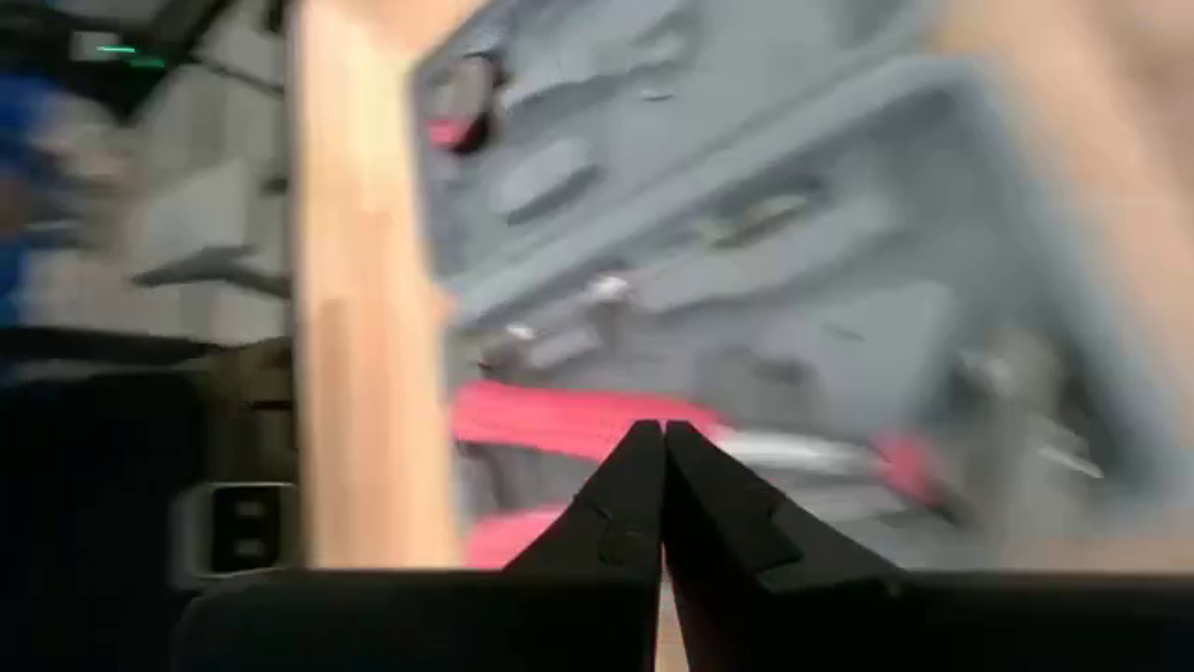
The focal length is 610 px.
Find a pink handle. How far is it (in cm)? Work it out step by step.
Location: (573, 422)
Opposite edges: (583, 457), (589, 390)
Size in the image = √((589 - 583)² + (457 - 390)²) = 67 px
Actual size ≈ 2.4 cm
Distance from the camera = focal length · actual size / size in the image = 610 · 2.4 / 67 = 21.9 cm
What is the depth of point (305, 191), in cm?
37.6
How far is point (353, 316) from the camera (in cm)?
32.2
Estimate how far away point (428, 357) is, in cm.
28.3
